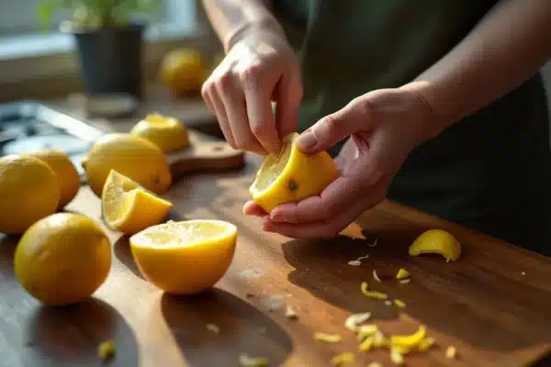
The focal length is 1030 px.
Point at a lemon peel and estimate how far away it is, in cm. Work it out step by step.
Location: (436, 245)
Edge pixels: (411, 243), (460, 247)
Size in pixels = sqrt((460 - 411)^2 + (247 - 243)^2) = 49 px
Real size ≈ 3.8 cm
Depth = focal length * real size / size in pixels = 1030 * 3.8 / 49 = 79.9 cm
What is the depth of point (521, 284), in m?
0.76
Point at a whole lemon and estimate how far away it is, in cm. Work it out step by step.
Location: (62, 259)
Edge pixels: (18, 280), (106, 237)
Size in pixels = sqrt((106 - 18)^2 + (280 - 237)^2) = 98 px
Real size ≈ 6.9 cm
Depth = focal length * real size / size in pixels = 1030 * 6.9 / 98 = 72.5 cm
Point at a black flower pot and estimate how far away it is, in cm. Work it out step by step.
Location: (111, 59)
Edge pixels: (97, 29), (137, 97)
Size in pixels = sqrt((137 - 97)^2 + (97 - 29)^2) = 79 px
Real size ≈ 9.8 cm
Depth = focal length * real size / size in pixels = 1030 * 9.8 / 79 = 127.8 cm
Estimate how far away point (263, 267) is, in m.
0.79
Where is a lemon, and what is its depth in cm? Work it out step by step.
Location: (185, 254)
Edge pixels: (134, 260), (234, 248)
Size in pixels = sqrt((234 - 134)^2 + (260 - 248)^2) = 101 px
Real size ≈ 7.2 cm
Depth = focal length * real size / size in pixels = 1030 * 7.2 / 101 = 73.4 cm
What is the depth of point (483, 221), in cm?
99.2
